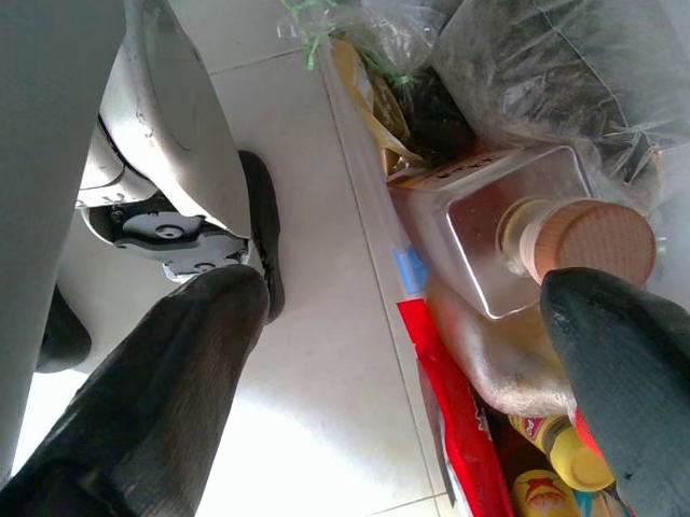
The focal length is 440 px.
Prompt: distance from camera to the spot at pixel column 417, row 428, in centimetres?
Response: 60.0 centimetres

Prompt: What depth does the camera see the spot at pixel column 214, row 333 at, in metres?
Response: 0.073 metres

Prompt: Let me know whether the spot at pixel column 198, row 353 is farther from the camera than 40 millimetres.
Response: yes

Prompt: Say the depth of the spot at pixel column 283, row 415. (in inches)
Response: 23.1 inches

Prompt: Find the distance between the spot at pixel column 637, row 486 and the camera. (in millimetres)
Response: 71 millimetres

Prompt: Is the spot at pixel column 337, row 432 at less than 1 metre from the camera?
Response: yes

